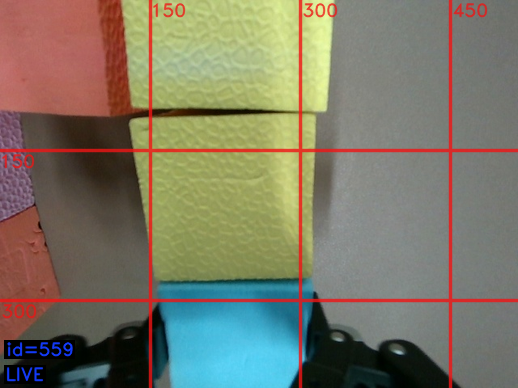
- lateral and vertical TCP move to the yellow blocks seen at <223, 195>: 3 mm left / 68 mm up
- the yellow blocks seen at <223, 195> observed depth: 107 mm
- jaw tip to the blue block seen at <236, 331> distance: 39 mm
